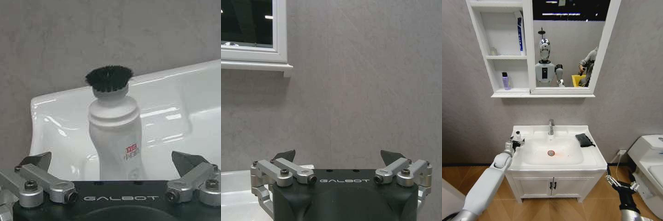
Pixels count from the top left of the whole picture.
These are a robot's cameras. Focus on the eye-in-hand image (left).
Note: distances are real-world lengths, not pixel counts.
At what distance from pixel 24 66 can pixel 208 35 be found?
26.8 centimetres

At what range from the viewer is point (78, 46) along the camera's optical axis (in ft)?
1.214

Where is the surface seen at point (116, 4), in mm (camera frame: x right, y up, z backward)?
(8, 142, -356)

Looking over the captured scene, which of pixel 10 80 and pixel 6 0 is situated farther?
pixel 10 80

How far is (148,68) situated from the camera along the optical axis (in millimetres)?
403

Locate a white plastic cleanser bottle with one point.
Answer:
(113,136)

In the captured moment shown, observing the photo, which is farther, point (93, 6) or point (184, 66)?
point (184, 66)

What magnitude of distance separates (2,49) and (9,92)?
6.2cm

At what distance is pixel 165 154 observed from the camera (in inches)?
13.71

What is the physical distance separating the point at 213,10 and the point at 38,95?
0.278m

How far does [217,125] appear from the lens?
38.2cm

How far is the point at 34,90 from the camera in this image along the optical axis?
384mm

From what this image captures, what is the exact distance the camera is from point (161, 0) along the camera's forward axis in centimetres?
36.5

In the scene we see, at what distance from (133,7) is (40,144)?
0.710 ft

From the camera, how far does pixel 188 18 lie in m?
0.382

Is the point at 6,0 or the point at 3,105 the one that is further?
the point at 3,105

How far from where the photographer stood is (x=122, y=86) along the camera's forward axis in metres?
0.183

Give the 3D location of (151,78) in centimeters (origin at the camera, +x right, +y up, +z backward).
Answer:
(5.8, 4.6, -38.5)
